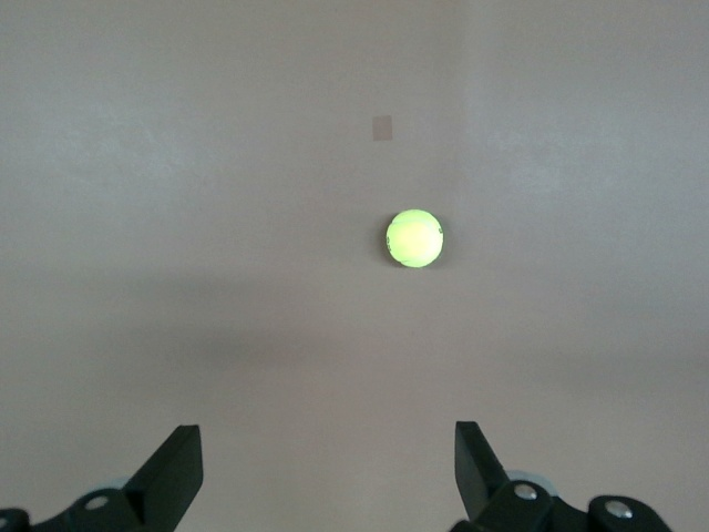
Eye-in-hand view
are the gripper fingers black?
Yes, both fingers are black.
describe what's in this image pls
A bright yellow-green tennis ball sits on a plain grey surface with a small faint square mark beyond it, and two black gripper fingers reach in from the bottom edge.
Please report the distance between the lens and the ball near <415, 238>.
about 496mm
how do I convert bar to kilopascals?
Multiply the value in bar by 100 to get kilopascals.
Depth estimate for the surface at <4, 379>, please.
about 570mm
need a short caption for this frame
A gripper's view of a lone object on a plain grey surface.
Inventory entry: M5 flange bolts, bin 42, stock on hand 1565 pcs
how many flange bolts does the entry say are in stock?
1565 pcs
